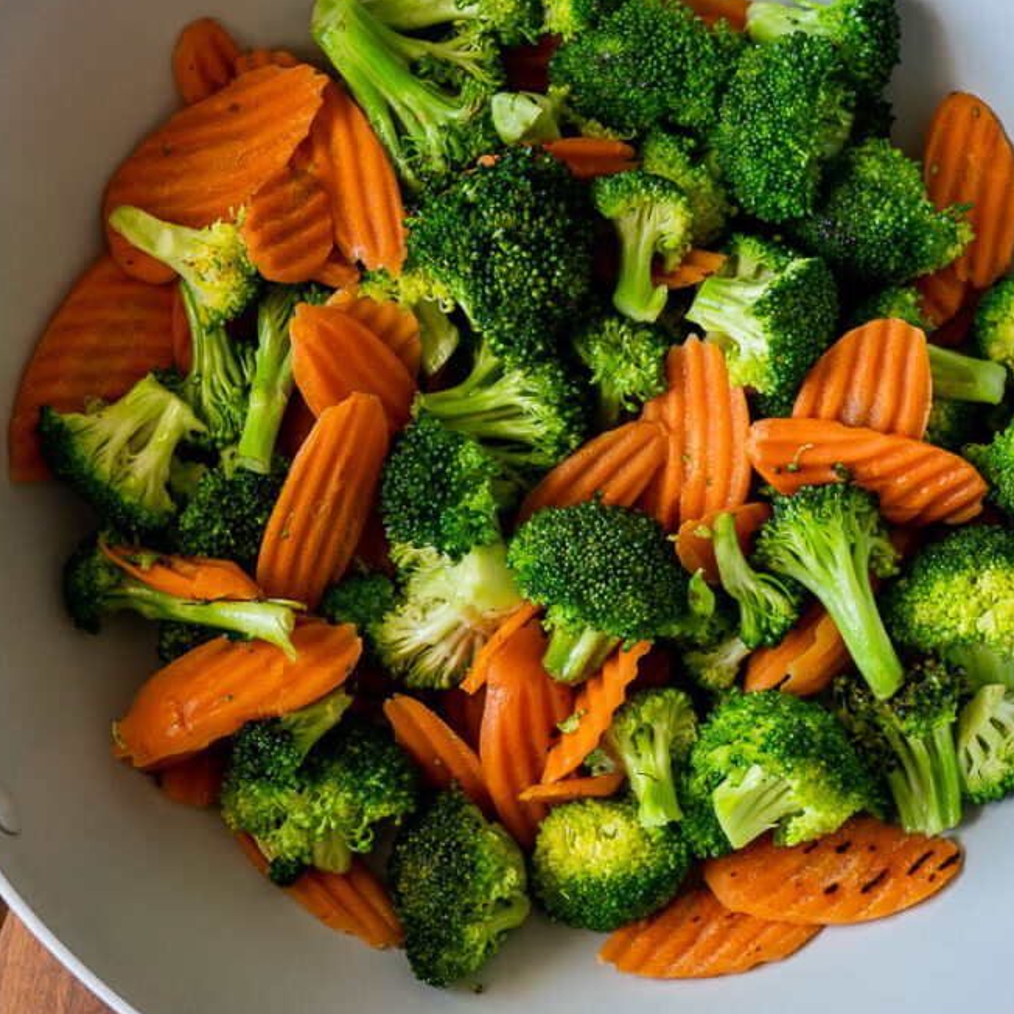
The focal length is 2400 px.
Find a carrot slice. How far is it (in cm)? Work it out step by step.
Position in the image: (835, 876)
Edges: (711, 888), (963, 862)
Span in the image = sqrt((963 - 711)^2 + (888 - 862)^2) = 253 px
True span ≈ 5.3 cm
Depth = focal length * true span / span in the image = 2400 * 5.3 / 253 = 50.3 cm
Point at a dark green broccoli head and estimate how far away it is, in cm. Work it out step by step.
Position in the image: (509, 248)
Edges: (473, 167), (555, 347)
Span in the image = sqrt((555 - 473)^2 + (347 - 167)^2) = 198 px
True span ≈ 4.0 cm
Depth = focal length * true span / span in the image = 2400 * 4.0 / 198 = 48.5 cm
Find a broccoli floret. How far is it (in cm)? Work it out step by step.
Position in the image: (160, 607)
Edges: (62, 582), (291, 633)
Span in the image = sqrt((291 - 62)^2 + (633 - 582)^2) = 235 px
True span ≈ 4.9 cm
Depth = focal length * true span / span in the image = 2400 * 4.9 / 235 = 50.0 cm
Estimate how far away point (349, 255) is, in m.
0.519
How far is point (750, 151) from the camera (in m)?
0.498
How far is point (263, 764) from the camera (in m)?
0.490
